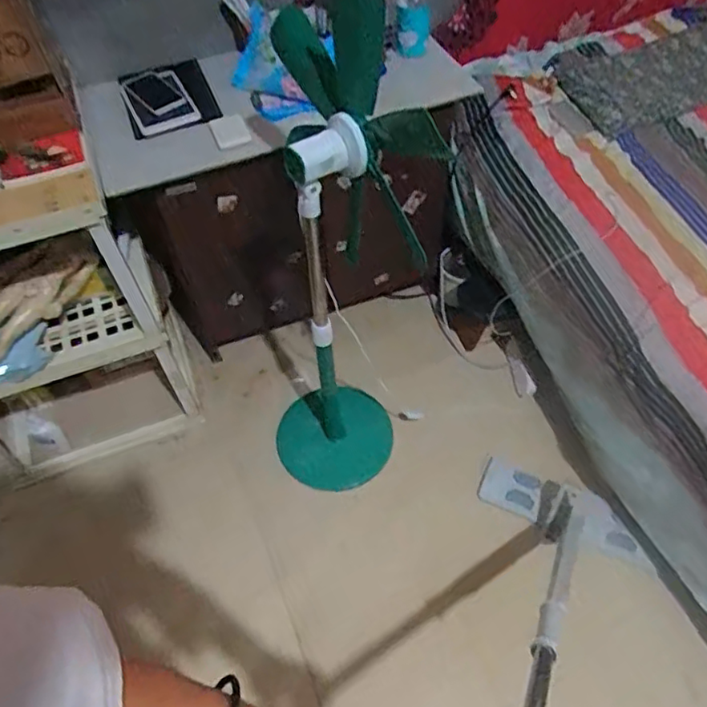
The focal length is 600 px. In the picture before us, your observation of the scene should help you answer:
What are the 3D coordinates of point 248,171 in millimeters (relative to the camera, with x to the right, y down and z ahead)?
(-219, -379, 1245)

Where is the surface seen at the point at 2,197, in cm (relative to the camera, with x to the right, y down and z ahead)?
(-61.1, -27.1, 103.6)

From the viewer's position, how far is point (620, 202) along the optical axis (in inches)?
53.88

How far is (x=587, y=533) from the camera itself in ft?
4.437

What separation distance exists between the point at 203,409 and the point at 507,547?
822 millimetres

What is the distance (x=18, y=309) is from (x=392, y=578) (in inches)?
39.52

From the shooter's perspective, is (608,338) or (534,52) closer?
(608,338)

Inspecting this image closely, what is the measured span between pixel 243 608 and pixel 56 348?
72.6 cm

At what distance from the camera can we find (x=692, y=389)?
3.652 ft

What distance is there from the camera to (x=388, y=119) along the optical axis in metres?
0.812

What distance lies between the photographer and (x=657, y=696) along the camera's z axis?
132.0cm

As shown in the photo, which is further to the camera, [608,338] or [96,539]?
[96,539]

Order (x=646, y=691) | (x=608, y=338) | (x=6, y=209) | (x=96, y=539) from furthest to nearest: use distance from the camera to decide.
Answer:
(x=96, y=539) → (x=646, y=691) → (x=608, y=338) → (x=6, y=209)

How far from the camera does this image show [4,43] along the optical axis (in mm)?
1028

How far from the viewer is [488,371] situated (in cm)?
164.0

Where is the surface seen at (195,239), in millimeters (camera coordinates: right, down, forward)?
(-378, -273, 1423)

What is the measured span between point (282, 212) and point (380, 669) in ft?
3.317

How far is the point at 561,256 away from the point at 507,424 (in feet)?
1.438

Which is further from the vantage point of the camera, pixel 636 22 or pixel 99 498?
pixel 636 22

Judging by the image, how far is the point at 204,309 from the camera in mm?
1605

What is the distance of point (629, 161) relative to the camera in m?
1.475

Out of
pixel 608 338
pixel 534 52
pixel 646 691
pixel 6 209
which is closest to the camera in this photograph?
pixel 6 209

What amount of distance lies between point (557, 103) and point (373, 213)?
1.952 ft
